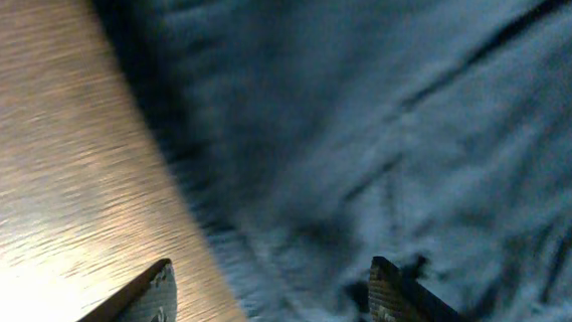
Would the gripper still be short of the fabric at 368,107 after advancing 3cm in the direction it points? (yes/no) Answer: Yes
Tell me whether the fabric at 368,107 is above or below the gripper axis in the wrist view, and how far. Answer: Up: 3.4cm
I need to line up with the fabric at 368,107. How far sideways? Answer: Right: 3.8cm
